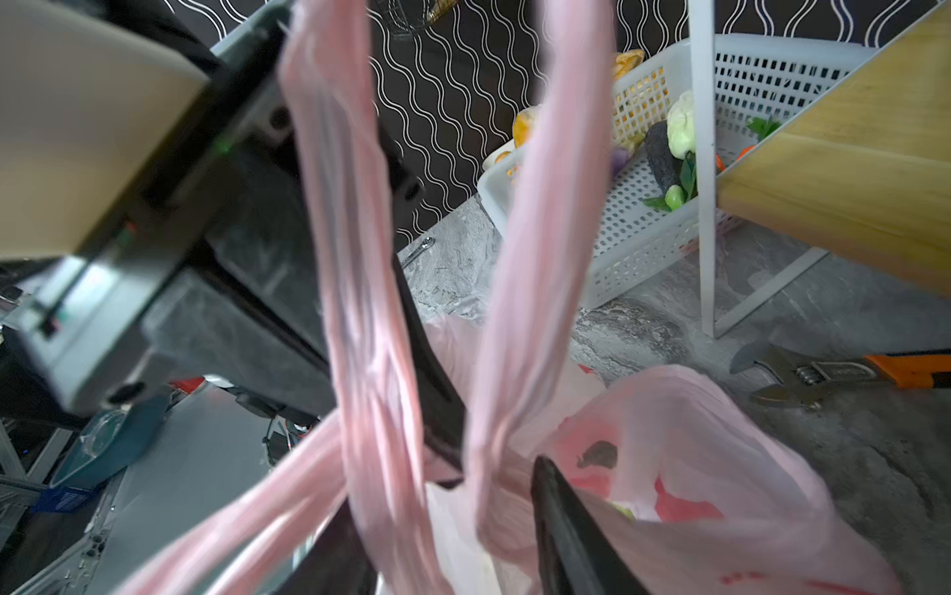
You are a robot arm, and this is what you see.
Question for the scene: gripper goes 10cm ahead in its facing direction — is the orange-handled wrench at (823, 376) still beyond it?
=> yes
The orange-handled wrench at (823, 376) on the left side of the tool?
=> no
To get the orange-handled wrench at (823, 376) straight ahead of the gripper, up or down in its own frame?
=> down
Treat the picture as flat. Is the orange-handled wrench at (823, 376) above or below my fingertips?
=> above
